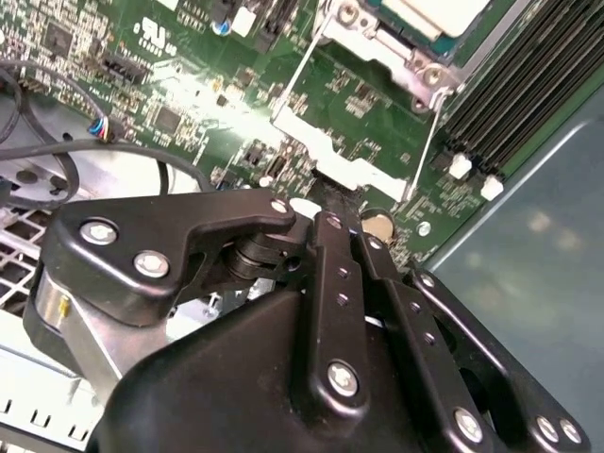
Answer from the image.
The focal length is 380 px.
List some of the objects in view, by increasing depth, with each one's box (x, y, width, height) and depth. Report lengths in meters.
silver metal bracket: [313, 0, 148, 107]; 0.158 m
black memory slot: [446, 0, 122, 136]; 0.164 m
black memory slot: [467, 19, 132, 140]; 0.165 m
black memory slot: [460, 6, 120, 142]; 0.169 m
black cable: [0, 59, 107, 59]; 0.177 m
green circuit board: [0, 0, 513, 264]; 0.181 m
black memory slot: [490, 47, 114, 121]; 0.182 m
black cable: [8, 94, 72, 116]; 0.190 m
black cable: [0, 140, 213, 52]; 0.190 m
black cable: [156, 160, 14, 35]; 0.208 m

